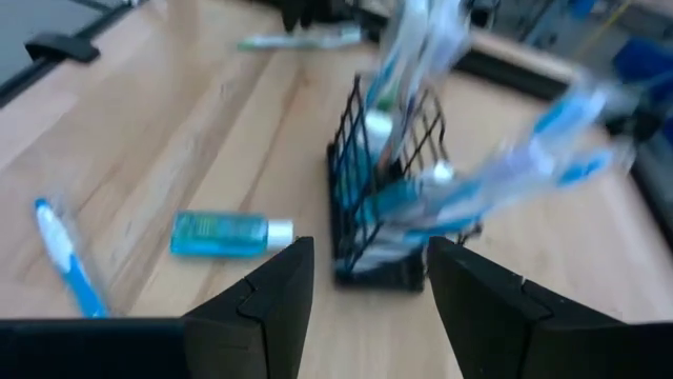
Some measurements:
Forward distance along the approach axis, fingertips to the toothbrush located at x=57, y=240?
[1] 11.5cm
[2] 23.8cm
Answer:
1
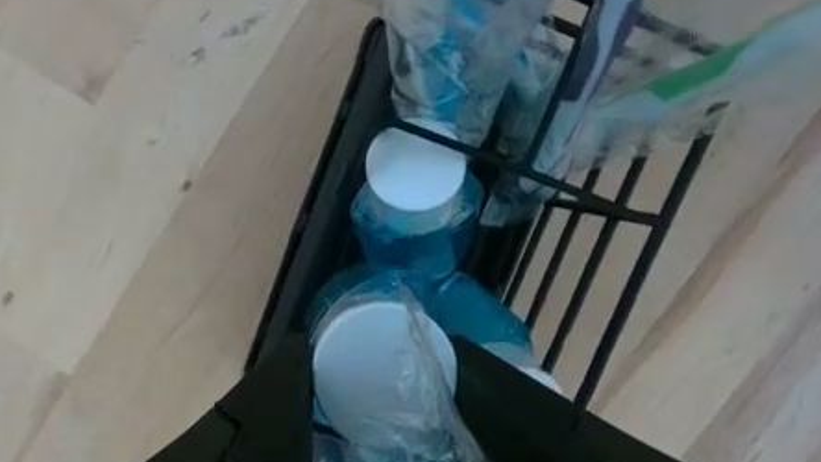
Forward distance along the approach axis, fingertips to the white cap located at x=415, y=169, in cm?
Answer:
2.3cm
